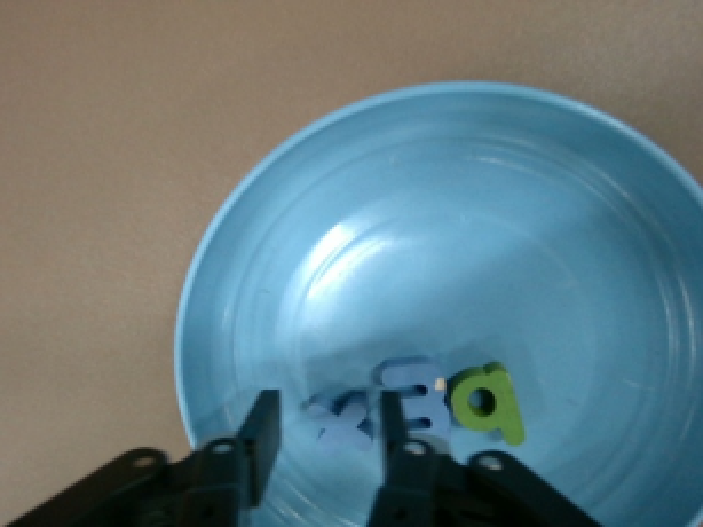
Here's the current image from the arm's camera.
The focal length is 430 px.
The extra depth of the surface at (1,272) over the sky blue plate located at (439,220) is 0.025 m.
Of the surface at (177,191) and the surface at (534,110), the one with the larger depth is the surface at (177,191).
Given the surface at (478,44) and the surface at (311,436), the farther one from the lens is the surface at (311,436).
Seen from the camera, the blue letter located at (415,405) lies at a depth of 0.168 m.
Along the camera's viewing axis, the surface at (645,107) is 0.152 m out.
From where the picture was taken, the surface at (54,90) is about 0.172 m away.
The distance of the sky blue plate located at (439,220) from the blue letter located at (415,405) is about 0.073 m.
